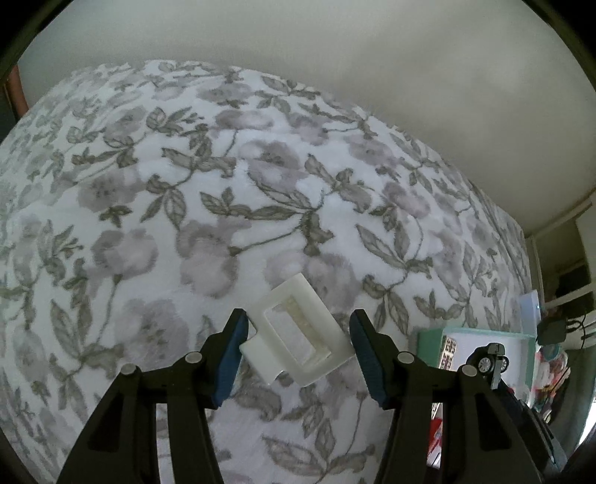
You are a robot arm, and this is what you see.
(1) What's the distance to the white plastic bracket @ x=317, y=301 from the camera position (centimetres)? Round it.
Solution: 11 centimetres
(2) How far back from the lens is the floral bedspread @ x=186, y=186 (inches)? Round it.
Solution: 7 inches
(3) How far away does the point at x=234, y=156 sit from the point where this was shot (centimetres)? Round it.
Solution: 20 centimetres
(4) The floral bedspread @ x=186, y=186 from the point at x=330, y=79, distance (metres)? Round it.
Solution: 0.30 metres
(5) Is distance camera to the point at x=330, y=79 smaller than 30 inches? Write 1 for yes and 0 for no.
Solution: 1
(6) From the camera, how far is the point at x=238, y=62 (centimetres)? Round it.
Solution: 29 centimetres
